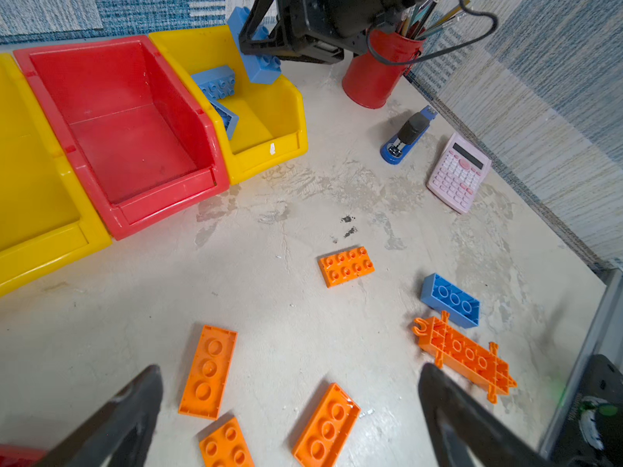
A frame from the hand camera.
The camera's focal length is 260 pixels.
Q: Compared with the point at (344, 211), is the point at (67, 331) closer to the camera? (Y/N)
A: Y
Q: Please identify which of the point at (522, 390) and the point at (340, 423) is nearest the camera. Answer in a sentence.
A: Of the point at (522, 390) and the point at (340, 423), the shallower in depth is the point at (340, 423).
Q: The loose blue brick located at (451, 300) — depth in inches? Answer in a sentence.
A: Looking through the camera, the loose blue brick located at (451, 300) is about 12.9 inches away.
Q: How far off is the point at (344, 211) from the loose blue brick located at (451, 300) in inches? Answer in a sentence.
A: Going straight from the loose blue brick located at (451, 300) to the point at (344, 211) covers 6.4 inches.
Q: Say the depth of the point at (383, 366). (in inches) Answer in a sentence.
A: The point at (383, 366) lies at roughly 11.3 inches from the camera.
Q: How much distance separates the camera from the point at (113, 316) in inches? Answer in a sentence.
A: The camera's distance to the point at (113, 316) comes out to 8.7 inches.
